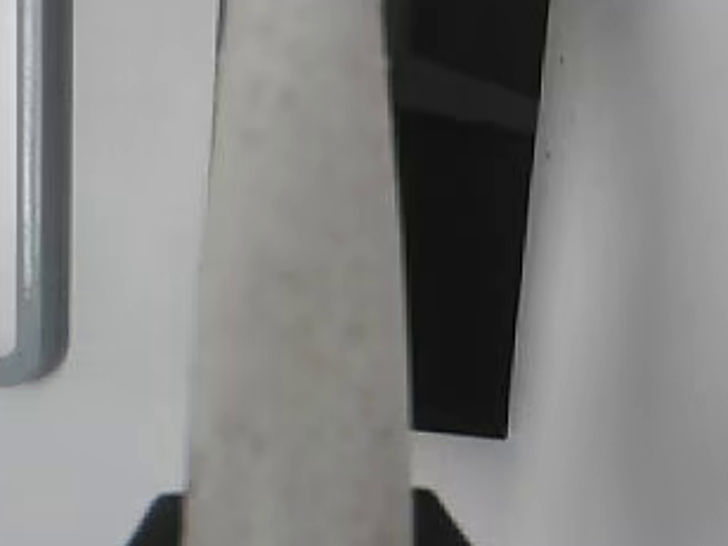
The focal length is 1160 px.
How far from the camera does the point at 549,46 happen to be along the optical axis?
0.912 feet

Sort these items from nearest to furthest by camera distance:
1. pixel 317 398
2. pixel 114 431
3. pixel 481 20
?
pixel 317 398, pixel 481 20, pixel 114 431

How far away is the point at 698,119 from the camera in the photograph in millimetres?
276

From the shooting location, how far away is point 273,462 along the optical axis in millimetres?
85

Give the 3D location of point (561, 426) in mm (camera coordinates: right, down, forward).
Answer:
(48, 38, 286)

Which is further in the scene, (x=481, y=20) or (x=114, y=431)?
(x=114, y=431)

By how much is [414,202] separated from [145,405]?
88 millimetres

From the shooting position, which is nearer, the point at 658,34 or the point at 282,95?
the point at 282,95

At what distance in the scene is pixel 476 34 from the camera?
272 mm

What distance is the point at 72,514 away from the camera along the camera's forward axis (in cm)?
30.3

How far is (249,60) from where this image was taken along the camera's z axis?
0.092 meters

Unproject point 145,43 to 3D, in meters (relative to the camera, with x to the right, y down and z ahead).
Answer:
(-0.054, -0.056, 0.288)

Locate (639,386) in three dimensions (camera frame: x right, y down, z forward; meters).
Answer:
(0.066, 0.028, 0.283)

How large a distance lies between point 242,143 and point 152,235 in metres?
0.206

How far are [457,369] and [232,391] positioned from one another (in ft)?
0.656

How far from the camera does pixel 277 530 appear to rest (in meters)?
0.084

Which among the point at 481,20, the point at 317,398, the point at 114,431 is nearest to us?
the point at 317,398

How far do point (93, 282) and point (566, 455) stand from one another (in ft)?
0.417

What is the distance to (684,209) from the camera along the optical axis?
278 millimetres

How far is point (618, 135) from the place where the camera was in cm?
27.8

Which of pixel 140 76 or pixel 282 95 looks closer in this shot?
pixel 282 95

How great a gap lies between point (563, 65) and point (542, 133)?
1.6 centimetres
